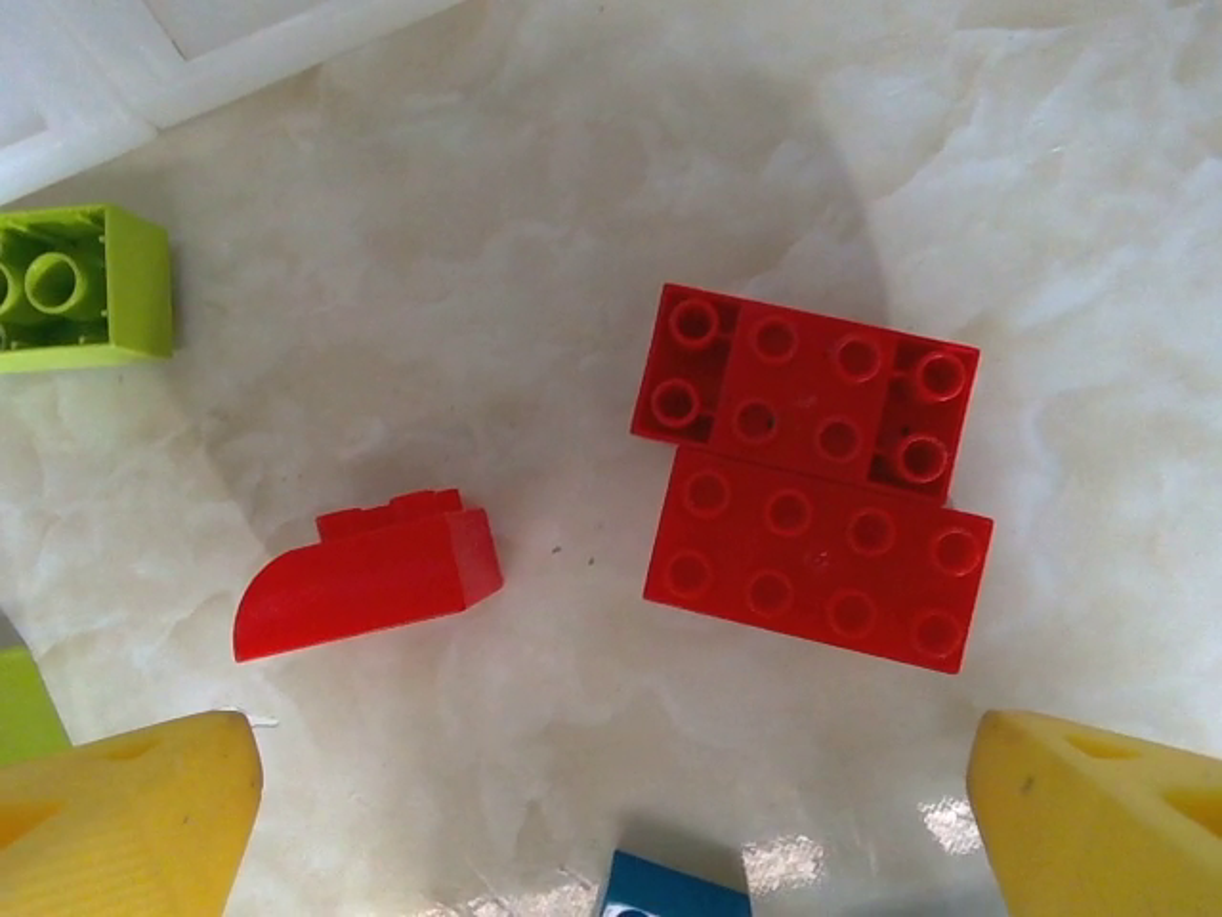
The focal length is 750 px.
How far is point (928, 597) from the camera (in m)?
0.145
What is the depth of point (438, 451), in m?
0.176
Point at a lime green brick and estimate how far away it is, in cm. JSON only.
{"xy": [83, 268], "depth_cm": 16.3}
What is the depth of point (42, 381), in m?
0.185
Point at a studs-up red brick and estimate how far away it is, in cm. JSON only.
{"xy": [413, 558], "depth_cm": 14.4}
